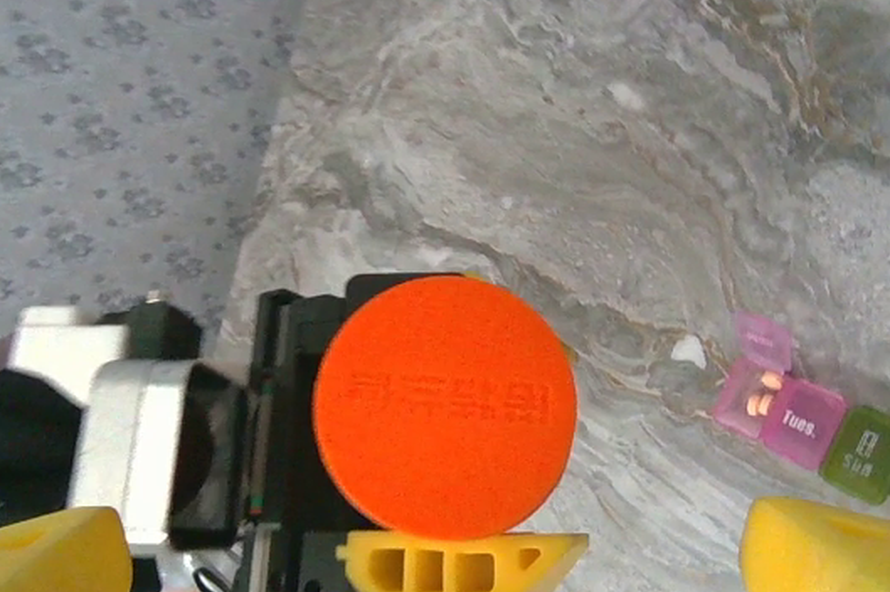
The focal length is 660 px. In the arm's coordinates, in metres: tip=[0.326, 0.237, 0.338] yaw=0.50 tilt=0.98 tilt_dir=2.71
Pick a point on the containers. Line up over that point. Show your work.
Containers: pixel (813, 426)
Spot straight below the gripper: (543, 522)
Offset right in the image: about -0.015 m, ignoring height (the point only appears right of the landing spot because of the viewpoint)
Offset up in the image: about 0.029 m
Image right, in the arm's axes = (cos(yaw), sin(yaw)) = (cos(0.50), sin(0.50)) = (0.878, 0.479)
Image up, in the arm's axes = (-sin(yaw), cos(yaw)) = (-0.479, 0.878)
Move = offset right * image right + offset up * image up = -0.015 * (0.878, 0.479) + 0.029 * (-0.479, 0.878) = (-0.027, 0.018) m
Goal = tip + move = (0.326, 0.237) + (-0.027, 0.018) = (0.299, 0.255) m
Length of the move = sqrt((-0.027)^2 + 0.018^2) = 0.032 m
Lined up before the move (within 0.02 m)? 0.032 >= 0.02, so no
